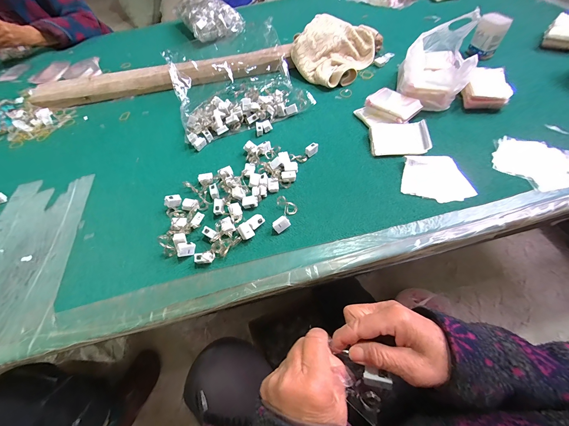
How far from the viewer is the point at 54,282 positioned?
0.41m

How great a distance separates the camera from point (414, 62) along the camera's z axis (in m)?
0.56

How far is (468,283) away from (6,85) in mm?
1749

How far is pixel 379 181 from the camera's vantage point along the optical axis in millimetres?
470

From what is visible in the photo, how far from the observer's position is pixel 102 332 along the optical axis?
0.36 metres

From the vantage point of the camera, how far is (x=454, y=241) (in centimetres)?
39.9

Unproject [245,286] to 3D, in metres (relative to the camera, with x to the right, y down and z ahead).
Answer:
(-0.060, 0.112, 0.376)

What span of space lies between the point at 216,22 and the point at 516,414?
1120mm

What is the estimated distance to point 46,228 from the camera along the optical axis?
1.548 ft

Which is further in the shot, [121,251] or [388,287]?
[388,287]

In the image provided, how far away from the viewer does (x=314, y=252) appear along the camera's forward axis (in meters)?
0.40

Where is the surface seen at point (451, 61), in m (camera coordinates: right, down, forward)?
(0.404, -0.368, 0.597)

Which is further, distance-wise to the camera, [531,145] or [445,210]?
[531,145]

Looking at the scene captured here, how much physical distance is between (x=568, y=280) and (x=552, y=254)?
104 millimetres

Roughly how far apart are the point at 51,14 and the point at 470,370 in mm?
1677

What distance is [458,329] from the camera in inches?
9.10

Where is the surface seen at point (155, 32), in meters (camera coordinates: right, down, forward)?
(-0.518, -0.725, 0.988)

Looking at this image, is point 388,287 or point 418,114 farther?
point 388,287

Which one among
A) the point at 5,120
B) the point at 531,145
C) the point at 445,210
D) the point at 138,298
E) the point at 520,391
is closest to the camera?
the point at 520,391

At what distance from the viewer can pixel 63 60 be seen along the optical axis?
91.1 centimetres

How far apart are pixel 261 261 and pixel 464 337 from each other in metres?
0.27

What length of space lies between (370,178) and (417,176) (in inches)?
3.32

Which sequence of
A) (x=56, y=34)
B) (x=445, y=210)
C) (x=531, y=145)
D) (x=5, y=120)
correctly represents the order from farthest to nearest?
(x=56, y=34), (x=5, y=120), (x=531, y=145), (x=445, y=210)
